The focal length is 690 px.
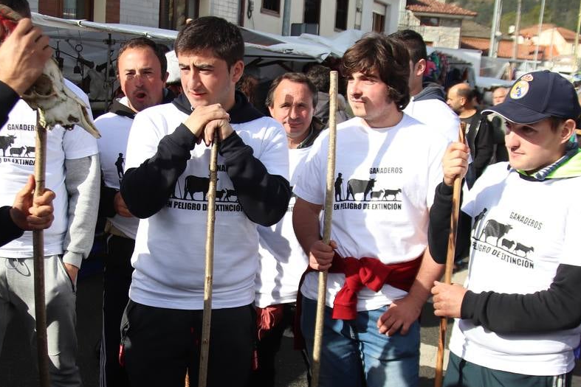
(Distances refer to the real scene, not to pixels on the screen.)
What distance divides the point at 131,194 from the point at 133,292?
48 cm

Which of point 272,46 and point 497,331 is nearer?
point 497,331

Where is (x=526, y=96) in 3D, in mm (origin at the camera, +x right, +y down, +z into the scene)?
(840, -342, 2566)

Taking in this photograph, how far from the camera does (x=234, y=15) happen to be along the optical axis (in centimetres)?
1668

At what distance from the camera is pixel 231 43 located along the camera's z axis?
288 centimetres

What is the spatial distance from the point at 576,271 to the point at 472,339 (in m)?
0.48

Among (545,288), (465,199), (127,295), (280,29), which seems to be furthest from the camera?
(280,29)

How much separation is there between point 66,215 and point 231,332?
1.10 meters

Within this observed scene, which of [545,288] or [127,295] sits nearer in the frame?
[545,288]

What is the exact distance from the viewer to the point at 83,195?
3323 mm

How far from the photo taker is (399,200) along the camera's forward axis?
9.89 ft

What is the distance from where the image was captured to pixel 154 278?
2.81 m

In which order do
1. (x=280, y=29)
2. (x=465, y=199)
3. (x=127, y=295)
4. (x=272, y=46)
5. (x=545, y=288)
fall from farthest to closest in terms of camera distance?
1. (x=280, y=29)
2. (x=272, y=46)
3. (x=127, y=295)
4. (x=465, y=199)
5. (x=545, y=288)

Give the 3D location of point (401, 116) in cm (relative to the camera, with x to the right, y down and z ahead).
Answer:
(49, -34, 318)

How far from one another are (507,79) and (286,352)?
31.4 m

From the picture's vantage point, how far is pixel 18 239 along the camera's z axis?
311cm

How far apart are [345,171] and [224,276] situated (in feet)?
2.43

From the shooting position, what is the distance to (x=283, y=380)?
188 inches

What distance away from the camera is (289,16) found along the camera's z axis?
1917cm

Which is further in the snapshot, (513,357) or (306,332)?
(306,332)

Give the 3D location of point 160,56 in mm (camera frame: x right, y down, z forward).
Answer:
(-793, -832, 4249)

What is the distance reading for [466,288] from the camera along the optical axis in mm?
2670

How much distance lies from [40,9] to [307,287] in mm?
9729
